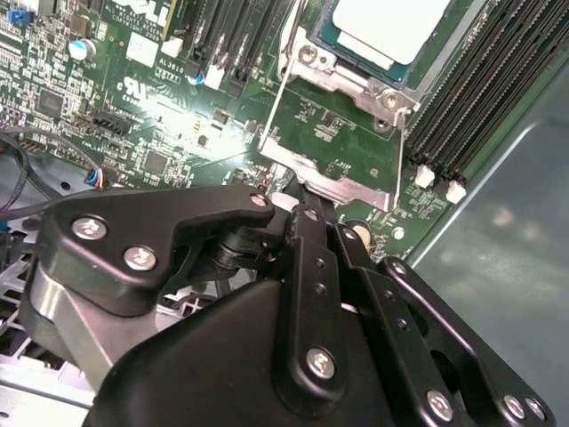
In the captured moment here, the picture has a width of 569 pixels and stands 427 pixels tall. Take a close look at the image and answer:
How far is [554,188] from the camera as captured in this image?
0.153 m

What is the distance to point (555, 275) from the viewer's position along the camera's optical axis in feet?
0.472

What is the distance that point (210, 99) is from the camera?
18.1cm

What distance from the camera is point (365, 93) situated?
0.573ft

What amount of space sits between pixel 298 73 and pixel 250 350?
0.141 metres

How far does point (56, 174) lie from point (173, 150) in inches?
3.25

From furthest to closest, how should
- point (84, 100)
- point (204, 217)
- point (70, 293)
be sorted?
point (84, 100), point (204, 217), point (70, 293)

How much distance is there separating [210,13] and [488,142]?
157mm

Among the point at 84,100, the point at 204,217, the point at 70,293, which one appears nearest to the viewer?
the point at 70,293

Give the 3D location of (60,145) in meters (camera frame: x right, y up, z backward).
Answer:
(-0.123, 0.037, -0.193)

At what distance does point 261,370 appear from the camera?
0.210ft

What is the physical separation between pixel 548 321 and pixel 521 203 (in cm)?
5.4

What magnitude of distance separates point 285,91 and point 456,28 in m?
0.085

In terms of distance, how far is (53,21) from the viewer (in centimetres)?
16.4

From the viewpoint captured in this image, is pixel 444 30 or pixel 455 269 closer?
pixel 444 30

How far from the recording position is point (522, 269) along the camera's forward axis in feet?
0.511

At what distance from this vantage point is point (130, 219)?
0.078m

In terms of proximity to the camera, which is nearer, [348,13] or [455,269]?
[348,13]

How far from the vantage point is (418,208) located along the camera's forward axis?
21.1 cm

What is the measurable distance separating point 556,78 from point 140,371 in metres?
0.218

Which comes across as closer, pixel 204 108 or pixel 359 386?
pixel 359 386

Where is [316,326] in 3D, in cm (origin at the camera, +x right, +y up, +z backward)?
(0.7, -2.3, -7.1)

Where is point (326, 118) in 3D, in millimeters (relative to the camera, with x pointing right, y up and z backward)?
(23, 49, -184)
